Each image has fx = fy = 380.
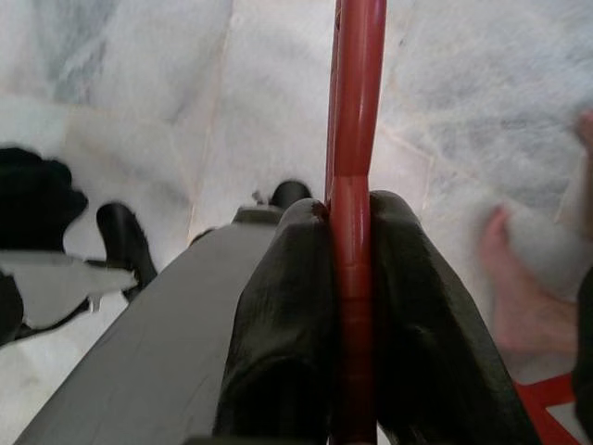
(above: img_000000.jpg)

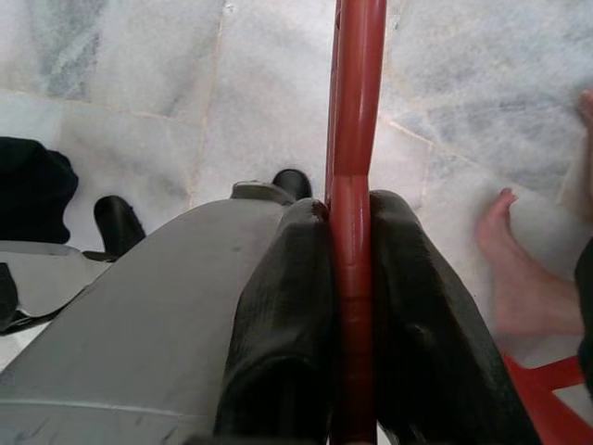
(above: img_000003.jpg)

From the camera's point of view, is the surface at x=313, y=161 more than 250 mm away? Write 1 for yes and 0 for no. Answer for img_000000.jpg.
1
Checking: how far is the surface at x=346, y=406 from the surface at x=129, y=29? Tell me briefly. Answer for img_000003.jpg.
Best guess: 692 mm.
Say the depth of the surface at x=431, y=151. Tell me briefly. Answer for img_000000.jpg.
It's roughly 582 mm from the lens.
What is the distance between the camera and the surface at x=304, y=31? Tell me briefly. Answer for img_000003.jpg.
Its depth is about 580 mm.
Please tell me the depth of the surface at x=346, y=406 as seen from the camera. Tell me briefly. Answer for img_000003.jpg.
Around 64 mm.
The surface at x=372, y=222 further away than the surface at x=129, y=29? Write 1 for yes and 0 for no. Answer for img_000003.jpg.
0
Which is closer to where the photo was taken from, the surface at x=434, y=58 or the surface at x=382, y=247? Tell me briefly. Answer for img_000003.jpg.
The surface at x=382, y=247 is the nearer one.
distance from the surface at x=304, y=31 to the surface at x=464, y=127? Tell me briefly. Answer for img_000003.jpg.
That's roughly 290 mm.
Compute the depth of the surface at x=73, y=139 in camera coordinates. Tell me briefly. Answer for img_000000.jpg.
Looks like 632 mm.
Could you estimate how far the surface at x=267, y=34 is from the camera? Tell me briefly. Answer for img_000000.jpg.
589 mm or so.
